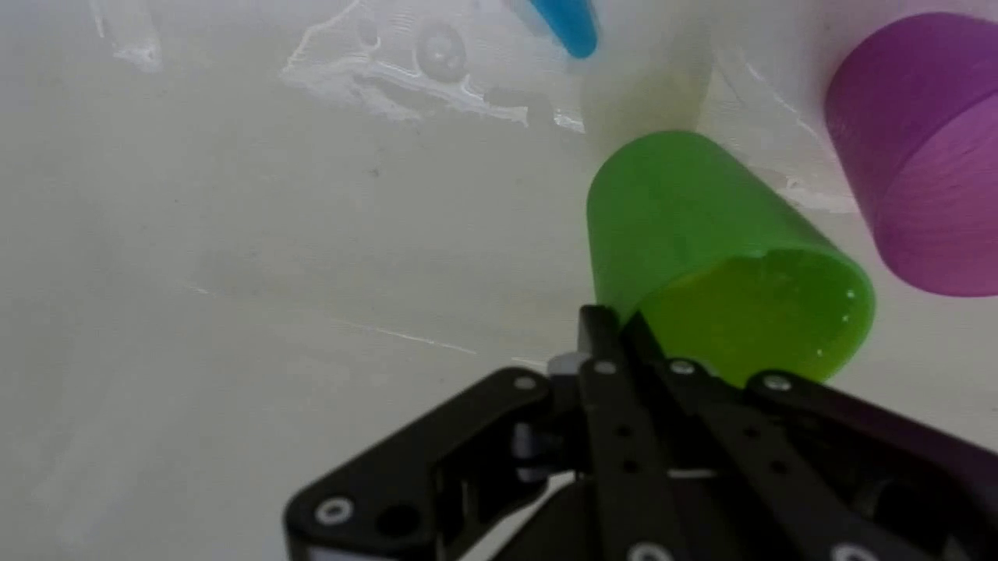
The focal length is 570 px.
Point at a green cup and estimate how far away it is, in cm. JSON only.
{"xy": [702, 215], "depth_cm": 16.1}
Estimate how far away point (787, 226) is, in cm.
15.2
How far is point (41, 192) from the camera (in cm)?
24.0
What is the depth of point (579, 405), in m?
0.113
